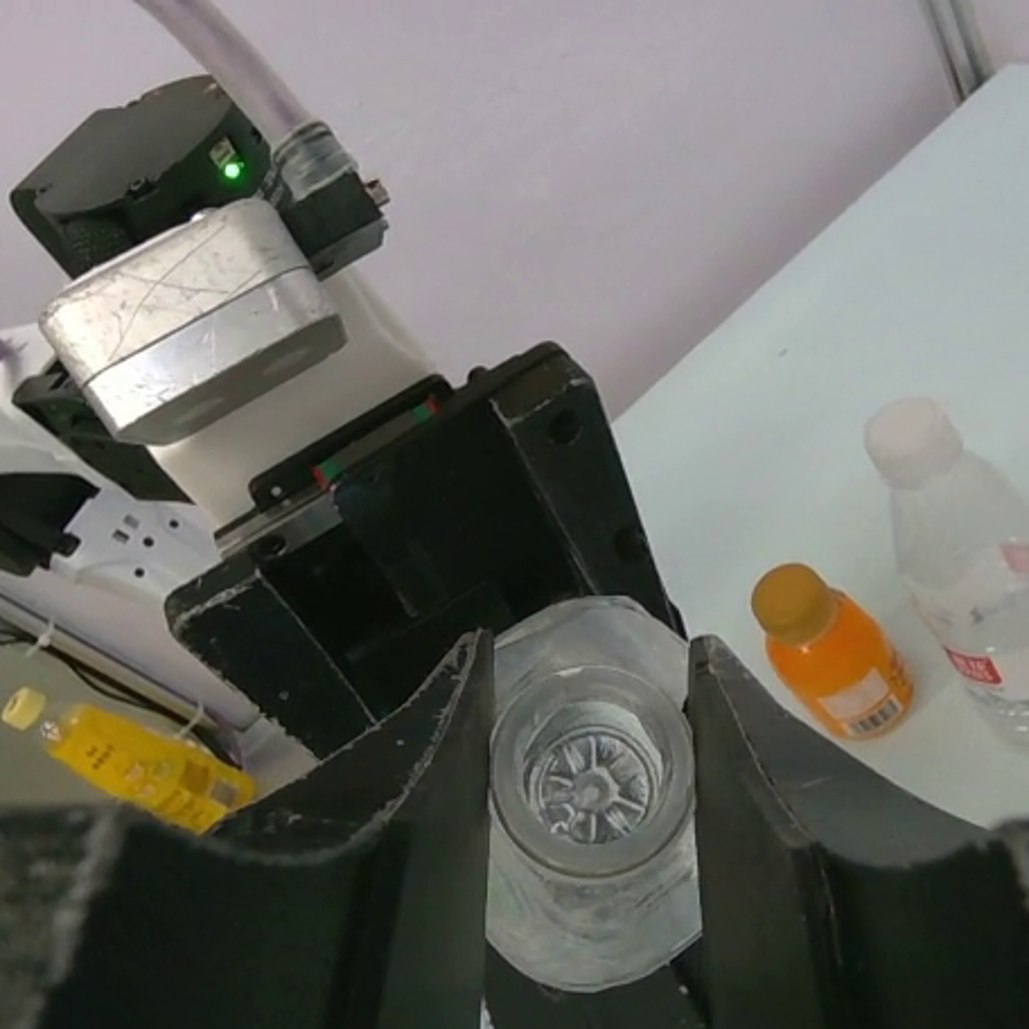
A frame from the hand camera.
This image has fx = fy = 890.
> If the yellow bottle at (x=111, y=770) stays put, does the white cap at (x=912, y=436) need a nudge closer to the camera or farther from the camera to meet it?
(1) closer
(2) farther
2
> Is the orange bottle at (x=833, y=655) too big across to fit between gripper fingers set to 100 millimetres?
(1) No
(2) Yes
1
> Getting the red-white labelled bottle at (x=991, y=596) to the yellow bottle at (x=111, y=770) means moving it which way on screen, right or left?
(1) left
(2) right
1
